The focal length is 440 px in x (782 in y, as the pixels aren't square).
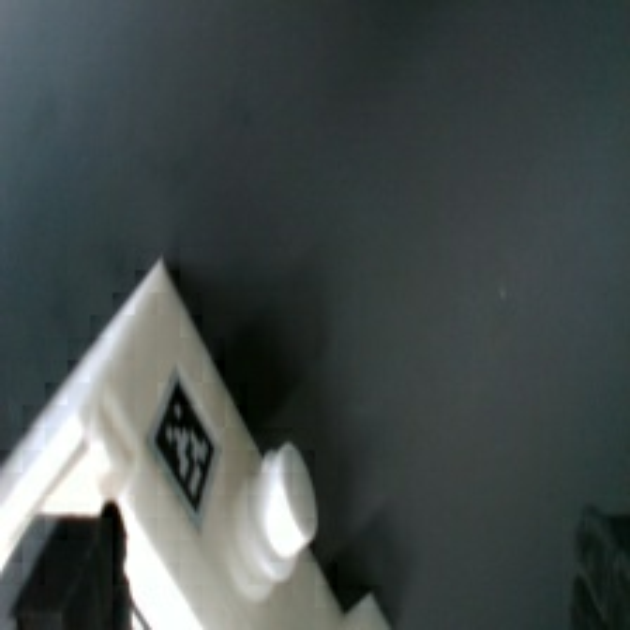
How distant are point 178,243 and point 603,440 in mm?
169

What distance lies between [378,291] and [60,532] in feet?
0.38

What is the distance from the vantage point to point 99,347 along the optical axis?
0.16m

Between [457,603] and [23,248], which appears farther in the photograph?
[457,603]

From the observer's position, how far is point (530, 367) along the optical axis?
16.9 cm

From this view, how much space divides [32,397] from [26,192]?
0.05 metres

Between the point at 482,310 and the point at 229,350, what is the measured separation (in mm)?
97

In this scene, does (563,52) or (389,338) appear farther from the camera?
(389,338)

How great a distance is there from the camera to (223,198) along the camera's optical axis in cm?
16.1

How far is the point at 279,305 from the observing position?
0.558ft

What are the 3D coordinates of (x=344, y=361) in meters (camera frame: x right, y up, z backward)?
(0.010, -0.011, -0.174)

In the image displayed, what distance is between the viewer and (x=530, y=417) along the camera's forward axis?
0.17 m

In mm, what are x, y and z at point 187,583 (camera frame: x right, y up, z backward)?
(-40, -46, -134)

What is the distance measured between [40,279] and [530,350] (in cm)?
18.9

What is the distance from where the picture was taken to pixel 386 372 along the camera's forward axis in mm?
174

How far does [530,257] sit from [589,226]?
0.02 m

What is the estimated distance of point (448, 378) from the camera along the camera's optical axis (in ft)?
0.57

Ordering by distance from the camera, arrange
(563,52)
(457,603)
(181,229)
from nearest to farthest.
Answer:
1. (563,52)
2. (181,229)
3. (457,603)

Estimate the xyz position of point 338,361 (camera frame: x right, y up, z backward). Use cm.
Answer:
(0.8, -1.1, -17.4)

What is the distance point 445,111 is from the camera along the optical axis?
148mm

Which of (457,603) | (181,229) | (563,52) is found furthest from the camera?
(457,603)

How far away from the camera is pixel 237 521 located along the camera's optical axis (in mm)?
151
